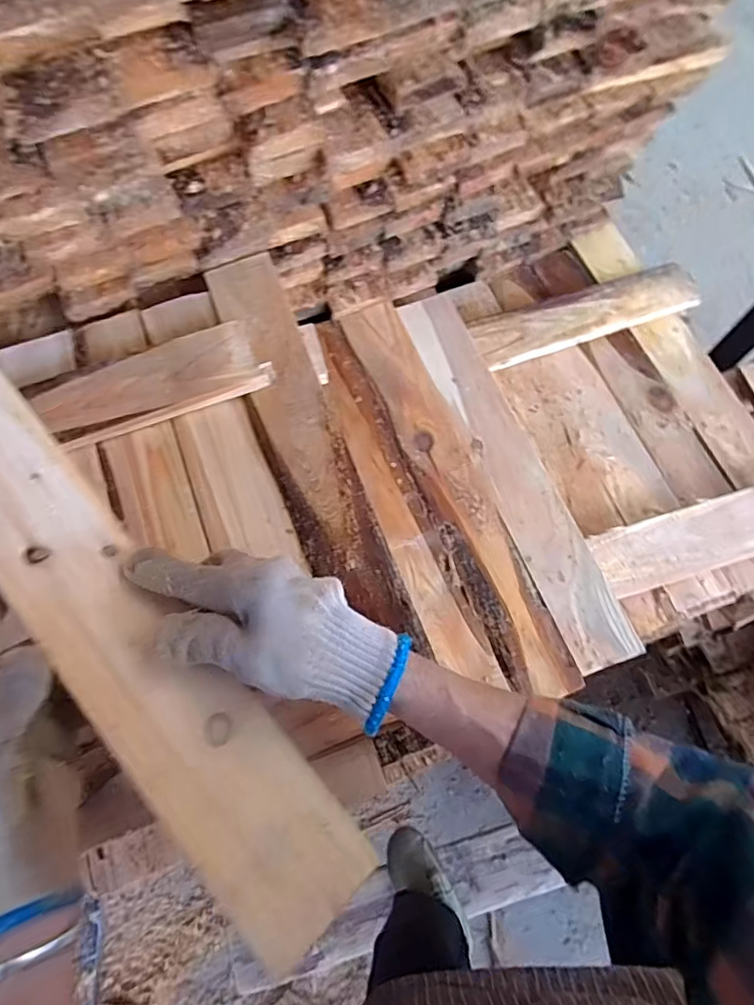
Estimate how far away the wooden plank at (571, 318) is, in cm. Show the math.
Endpoints: (478, 349), (692, 280)
Physical size ≈ 29.8 cm
Size in the image = √((692 - 478)² + (349 - 280)²) = 225 px
Focal length ≈ 540 px
Distance from the camera = focal length × physical size / size in the image = 540 × 29.8 / 225 = 71.5 cm
